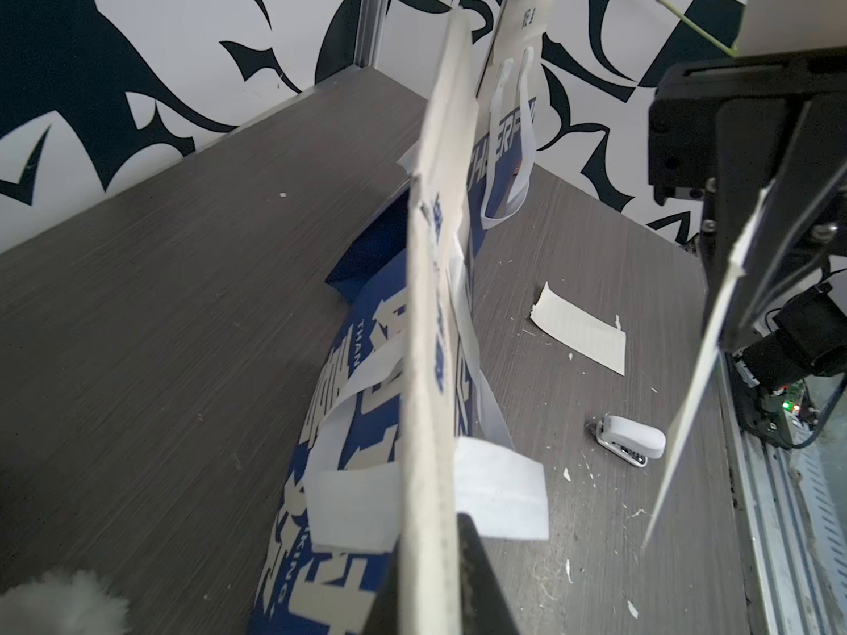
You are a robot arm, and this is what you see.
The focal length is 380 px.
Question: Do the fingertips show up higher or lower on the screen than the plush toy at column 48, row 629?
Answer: Higher.

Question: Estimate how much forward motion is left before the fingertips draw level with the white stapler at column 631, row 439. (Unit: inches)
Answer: ~8.7 in.

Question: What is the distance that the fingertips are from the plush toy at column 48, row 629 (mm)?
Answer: ~222 mm.

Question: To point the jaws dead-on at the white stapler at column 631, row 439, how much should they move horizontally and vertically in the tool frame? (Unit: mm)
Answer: 196 mm right; 178 mm down.

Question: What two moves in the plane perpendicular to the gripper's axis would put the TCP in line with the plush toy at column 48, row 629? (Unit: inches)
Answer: 7.2 in left; 4.6 in down.

